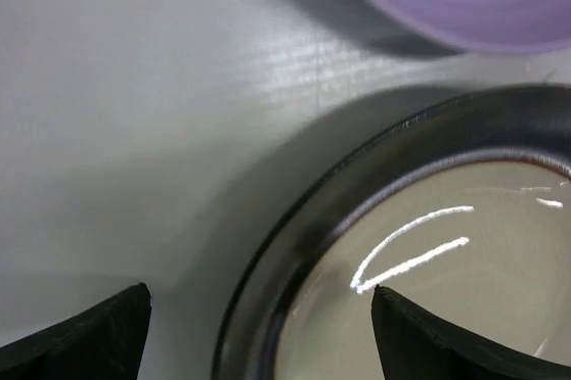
the lilac plate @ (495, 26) horizontal side vs hand: right
the lilac plate along-axis distance ahead of gripper: 5.7 cm
